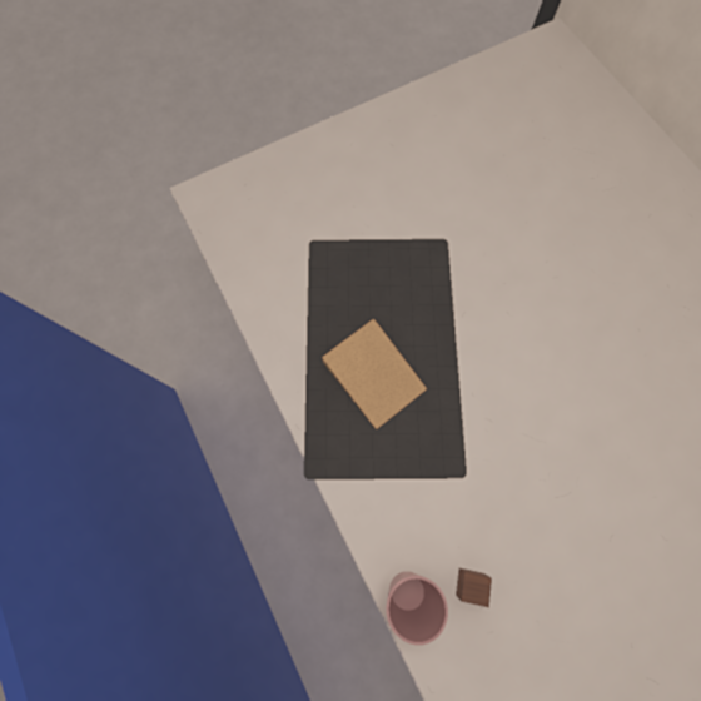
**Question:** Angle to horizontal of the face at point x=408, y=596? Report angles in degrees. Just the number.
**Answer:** 0

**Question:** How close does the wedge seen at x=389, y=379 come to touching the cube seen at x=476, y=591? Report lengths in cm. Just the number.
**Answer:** 22

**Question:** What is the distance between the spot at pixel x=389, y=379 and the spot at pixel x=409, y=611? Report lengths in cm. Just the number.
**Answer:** 31

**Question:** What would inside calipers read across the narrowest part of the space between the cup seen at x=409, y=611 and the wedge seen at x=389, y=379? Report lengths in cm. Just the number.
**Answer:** 19

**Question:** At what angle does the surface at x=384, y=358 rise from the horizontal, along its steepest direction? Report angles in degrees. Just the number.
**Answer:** 13

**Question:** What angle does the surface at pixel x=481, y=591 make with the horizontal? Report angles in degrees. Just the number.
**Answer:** 0

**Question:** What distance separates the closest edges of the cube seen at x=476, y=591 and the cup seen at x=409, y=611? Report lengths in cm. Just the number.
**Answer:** 4

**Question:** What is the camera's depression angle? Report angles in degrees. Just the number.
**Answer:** 73

